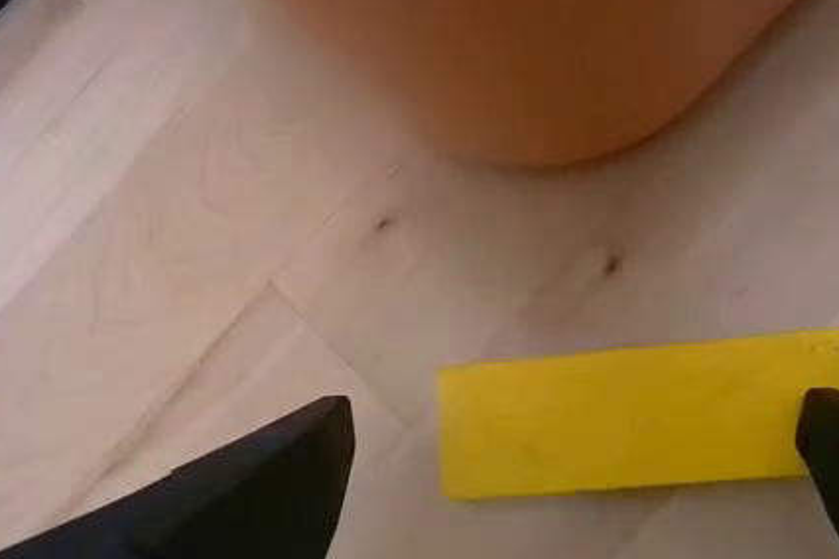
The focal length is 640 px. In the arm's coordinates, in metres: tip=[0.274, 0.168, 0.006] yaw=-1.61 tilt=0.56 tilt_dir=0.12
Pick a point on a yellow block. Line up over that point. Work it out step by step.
Yellow block: at (676, 414)
Going straight down, the gripper lands at: (576, 433)
Gap right in the picture ≈ 0.018 m
Gap up in the picture ≈ 0.004 m
Picture right, in the arm's axes = (cos(yaw), sin(yaw)) = (cos(-1.61), sin(-1.61)) = (-0.039, -0.999)
Picture up, in the arm's axes = (-sin(yaw), cos(yaw)) = (0.999, -0.039)
Move = gap right × picture right + gap up × picture up = 0.018 × (-0.039, -0.999) + 0.004 × (0.999, -0.039) = (0.003, -0.018) m
Target = tip + move = (0.274, 0.168) + (0.003, -0.018) = (0.277, 0.150) m
Length of the move = √(0.003² + (-0.018)²) = 0.018 m
Lined up before moving (within 0.02 m)? 0.018 < 0.02, so yes
